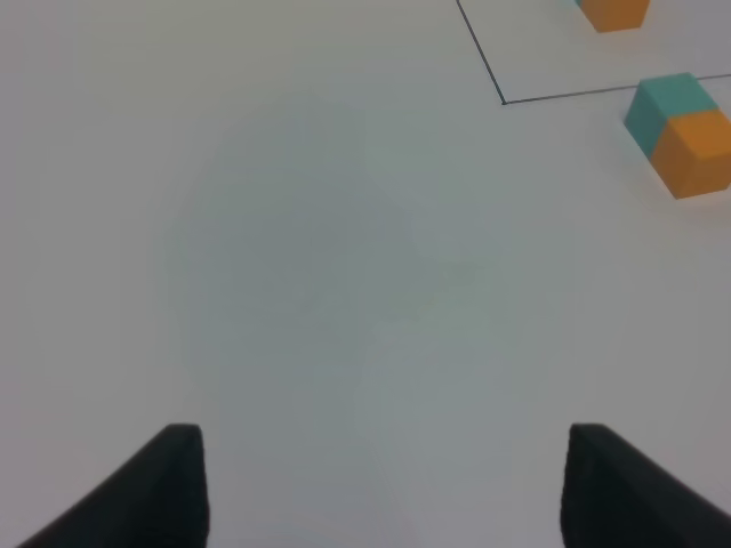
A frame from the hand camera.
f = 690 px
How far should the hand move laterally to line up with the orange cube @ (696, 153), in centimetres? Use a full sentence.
The sideways correction needed to align the end effector with the orange cube @ (696, 153) is 21.0 centimeters to the right.
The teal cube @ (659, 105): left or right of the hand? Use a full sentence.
In the photo, the teal cube @ (659, 105) is found to the right of the gripper.
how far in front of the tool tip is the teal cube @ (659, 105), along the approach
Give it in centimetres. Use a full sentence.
To be level with the teal cube @ (659, 105), the gripper must still advance 38.9 centimeters.
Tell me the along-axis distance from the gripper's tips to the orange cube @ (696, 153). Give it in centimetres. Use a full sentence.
The forward offset of the orange cube @ (696, 153) from the gripper's fingertips along the gripper's pointing direction is 34.8 centimeters.
